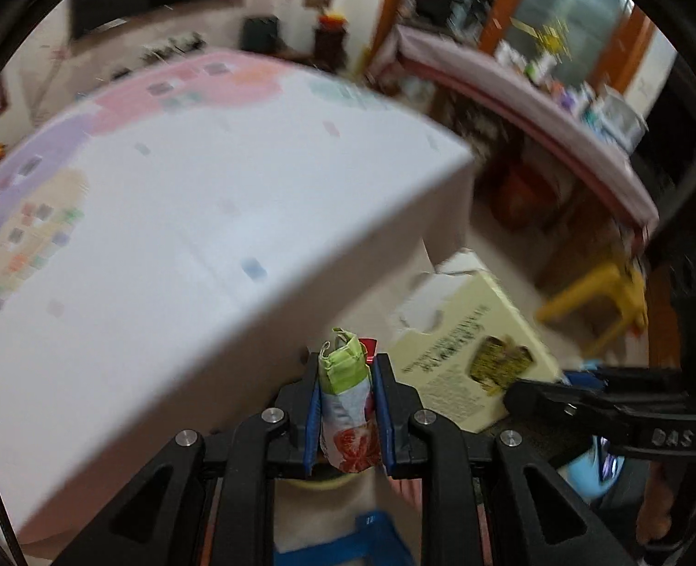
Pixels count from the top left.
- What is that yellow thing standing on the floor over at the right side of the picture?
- It looks like a small yellow plastic stool.
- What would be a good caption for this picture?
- A black gripper holds a small crumpled packet beside a table with a pale cloth.
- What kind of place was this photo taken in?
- Inside a home, beside a cloth-covered table
- Let me know the depth of the table @ (206, 238). [centimeters]
- Around 16.1 cm.
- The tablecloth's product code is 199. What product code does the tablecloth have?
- Product code 199
- How far does the crumpled snack wrapper @ (346, 408) lie from the point of view of this shot? [centimeters]
- Around 8.9 cm.
- Can you tell me which is farther away, the spot at pixel (376, 471) or the point @ (474, 362)?
- The spot at pixel (376, 471).
